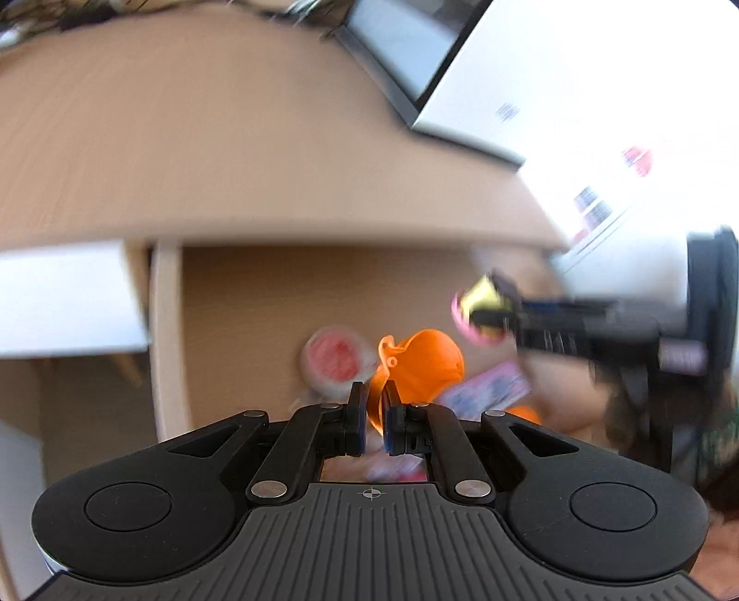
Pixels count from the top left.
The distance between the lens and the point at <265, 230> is 8 in.
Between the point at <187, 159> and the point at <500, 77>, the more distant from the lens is the point at <500, 77>.
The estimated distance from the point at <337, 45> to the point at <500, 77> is 13 in.
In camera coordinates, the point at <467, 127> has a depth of 13 in.
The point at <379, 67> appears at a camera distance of 14 in.
